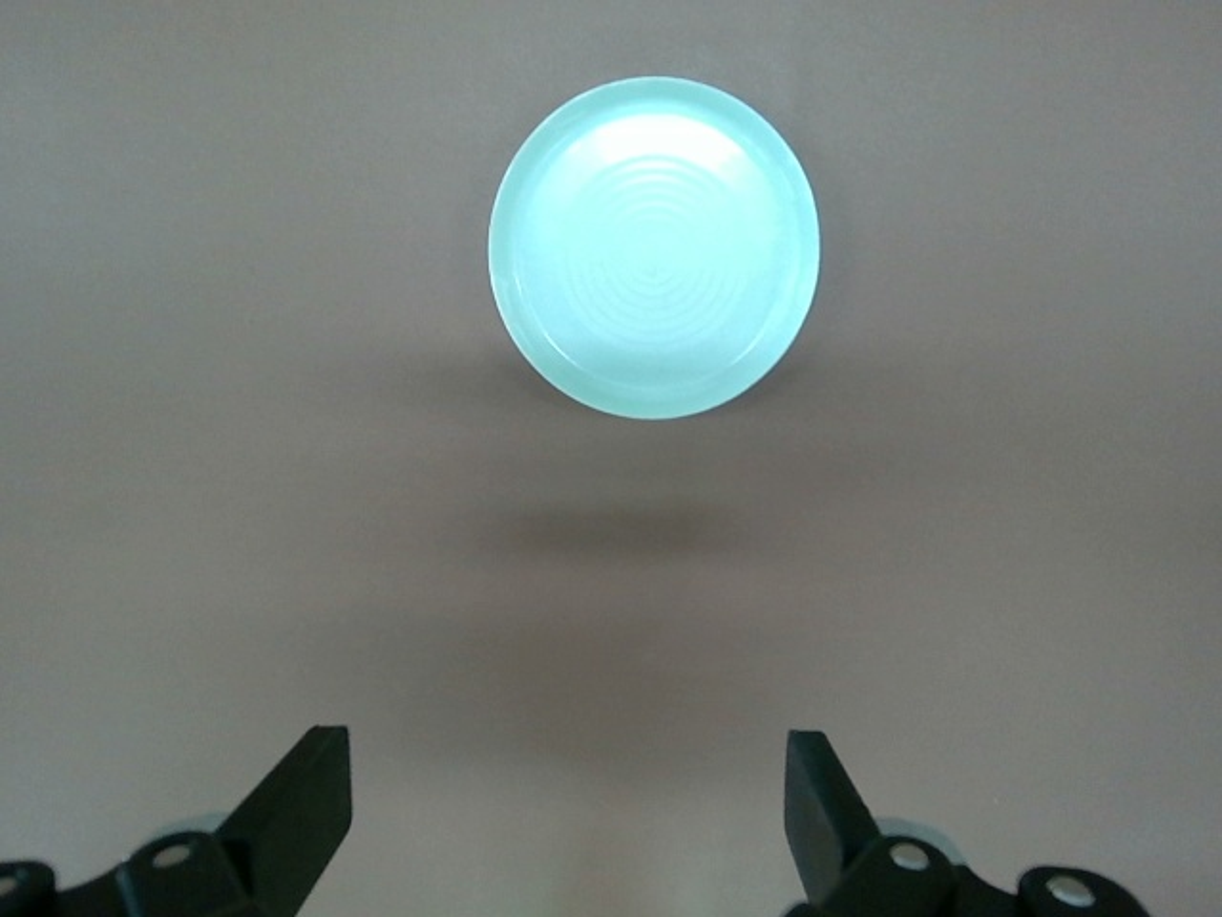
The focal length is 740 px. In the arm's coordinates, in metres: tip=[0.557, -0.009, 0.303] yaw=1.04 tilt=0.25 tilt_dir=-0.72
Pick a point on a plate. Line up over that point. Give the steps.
Plate: pixel (655, 224)
Going straight down, the gripper lands at: (622, 407)
Error right in the picture: about 0.020 m
Error up in the picture: about 0.104 m
Picture right, in the arm's axes = (cos(yaw), sin(yaw)) = (cos(1.04), sin(1.04)) = (0.506, 0.862)
Picture up, in the arm's axes = (-sin(yaw), cos(yaw)) = (-0.862, 0.506)
Move = error right * picture right + error up * picture up = 0.020 * (0.506, 0.862) + 0.104 * (-0.862, 0.506) = (-0.080, 0.070) m
Goal = tip + move = (0.557, -0.009) + (-0.080, 0.070) = (0.477, 0.061) m
Distance to move = sqrt((-0.080)^2 + 0.070^2) = 0.106 m
Lined up before moving (within 0.02 m)? 0.106 >= 0.02, so no
